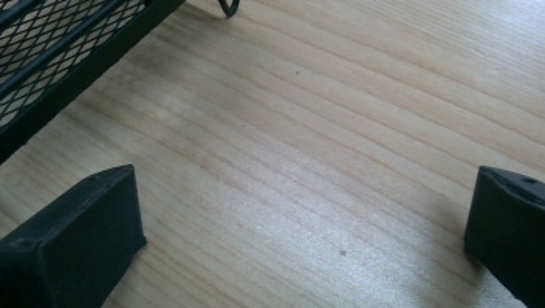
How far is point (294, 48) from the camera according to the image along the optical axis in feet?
0.412

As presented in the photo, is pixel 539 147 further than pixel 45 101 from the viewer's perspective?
Yes

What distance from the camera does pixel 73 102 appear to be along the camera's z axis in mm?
116

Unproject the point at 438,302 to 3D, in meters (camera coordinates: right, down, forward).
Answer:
(0.044, 0.039, 0.087)

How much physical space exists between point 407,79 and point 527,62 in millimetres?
45

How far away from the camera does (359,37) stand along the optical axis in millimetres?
128

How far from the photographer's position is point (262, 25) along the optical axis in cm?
13.1

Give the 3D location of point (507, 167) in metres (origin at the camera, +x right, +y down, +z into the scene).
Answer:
(0.073, 0.004, 0.104)

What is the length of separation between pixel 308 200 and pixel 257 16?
0.255 ft

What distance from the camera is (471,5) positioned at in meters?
0.136

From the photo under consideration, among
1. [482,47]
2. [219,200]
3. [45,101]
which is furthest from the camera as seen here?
[482,47]

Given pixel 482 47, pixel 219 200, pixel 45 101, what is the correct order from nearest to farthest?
pixel 45 101 < pixel 219 200 < pixel 482 47

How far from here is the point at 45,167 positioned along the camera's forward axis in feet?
0.345

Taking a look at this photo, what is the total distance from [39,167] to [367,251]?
103 mm

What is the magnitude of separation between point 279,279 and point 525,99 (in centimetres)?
10.3

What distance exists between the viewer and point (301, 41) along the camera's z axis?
0.128 meters

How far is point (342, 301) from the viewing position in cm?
8.7

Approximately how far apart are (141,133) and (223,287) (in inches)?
2.20

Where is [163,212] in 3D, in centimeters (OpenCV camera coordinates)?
(-3.2, 1.7, 9.9)

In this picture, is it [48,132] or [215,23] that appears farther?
[215,23]

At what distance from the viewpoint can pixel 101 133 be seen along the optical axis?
4.35 inches

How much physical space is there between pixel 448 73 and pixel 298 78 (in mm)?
54
